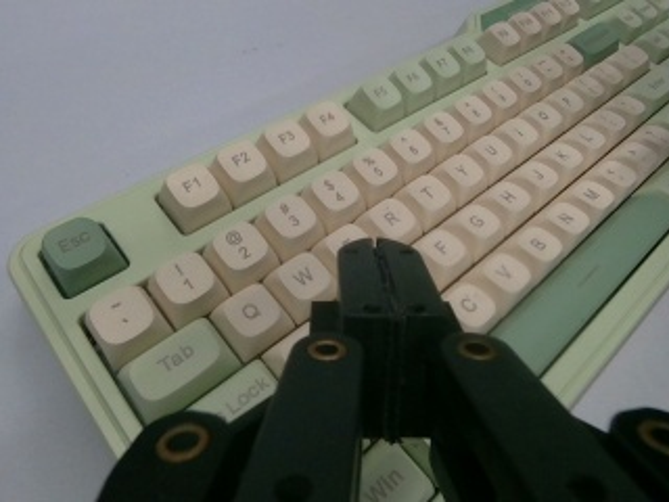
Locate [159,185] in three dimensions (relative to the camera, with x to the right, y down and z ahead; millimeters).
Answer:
(-59, -22, 153)

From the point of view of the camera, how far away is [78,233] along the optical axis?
5.06 inches

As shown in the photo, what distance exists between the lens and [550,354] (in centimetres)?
13.5

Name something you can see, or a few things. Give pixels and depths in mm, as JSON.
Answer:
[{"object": "keyboard", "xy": [469, 170], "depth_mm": 171}]

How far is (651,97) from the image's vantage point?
21.4cm

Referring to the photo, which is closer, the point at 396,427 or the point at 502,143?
the point at 396,427

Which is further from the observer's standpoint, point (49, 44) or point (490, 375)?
point (49, 44)

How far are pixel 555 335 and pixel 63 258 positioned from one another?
14.4 centimetres

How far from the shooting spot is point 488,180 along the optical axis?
17.5 centimetres

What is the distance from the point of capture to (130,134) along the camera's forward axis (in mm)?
211

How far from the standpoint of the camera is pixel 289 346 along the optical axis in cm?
12.5

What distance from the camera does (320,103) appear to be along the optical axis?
0.568 feet

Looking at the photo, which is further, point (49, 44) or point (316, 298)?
point (49, 44)

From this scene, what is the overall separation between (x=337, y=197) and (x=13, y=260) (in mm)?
100

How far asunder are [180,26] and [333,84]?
0.103m

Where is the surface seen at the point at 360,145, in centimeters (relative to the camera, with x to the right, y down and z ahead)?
(1.0, -4.1, 17.7)

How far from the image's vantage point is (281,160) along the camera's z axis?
6.21 inches
